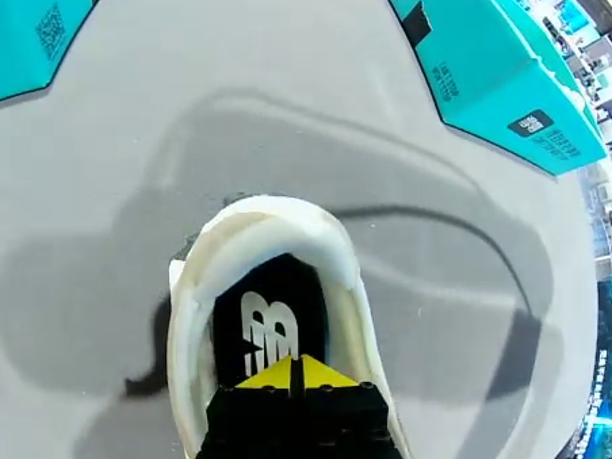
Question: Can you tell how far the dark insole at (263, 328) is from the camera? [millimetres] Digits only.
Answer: 127

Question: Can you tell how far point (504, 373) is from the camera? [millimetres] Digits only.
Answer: 240

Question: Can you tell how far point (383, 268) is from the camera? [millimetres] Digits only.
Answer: 213

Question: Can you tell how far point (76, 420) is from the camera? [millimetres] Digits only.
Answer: 113

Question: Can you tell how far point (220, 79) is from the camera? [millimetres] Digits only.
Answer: 205

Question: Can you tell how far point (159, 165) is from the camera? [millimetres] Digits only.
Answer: 175

